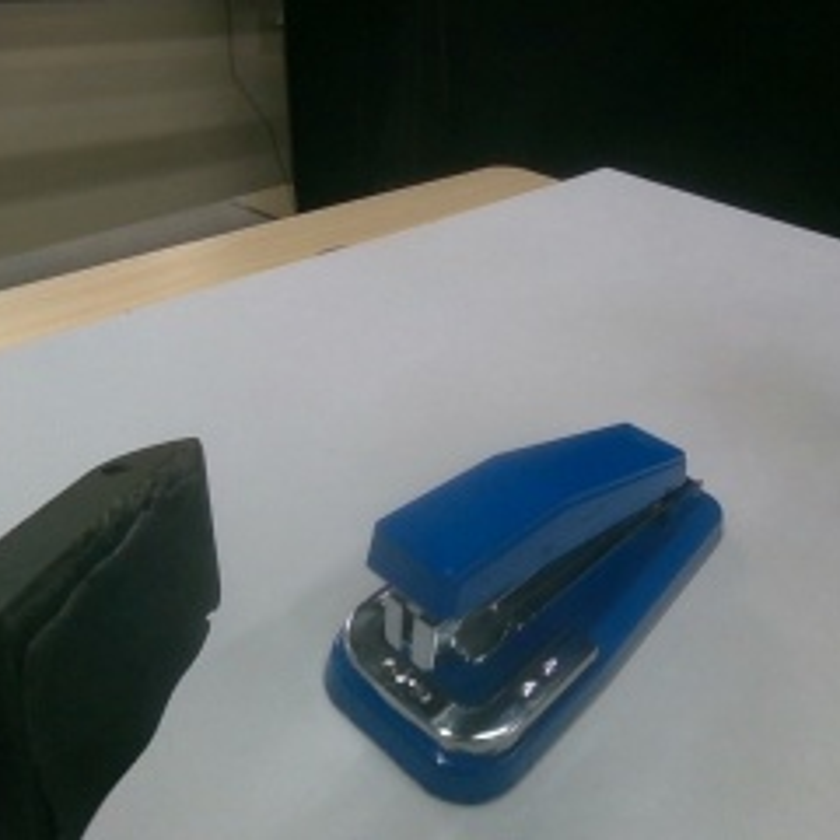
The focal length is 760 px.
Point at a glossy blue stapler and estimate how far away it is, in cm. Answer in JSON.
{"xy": [537, 561], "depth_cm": 17.7}
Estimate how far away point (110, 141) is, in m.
1.418
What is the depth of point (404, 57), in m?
1.156
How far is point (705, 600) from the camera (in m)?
0.231
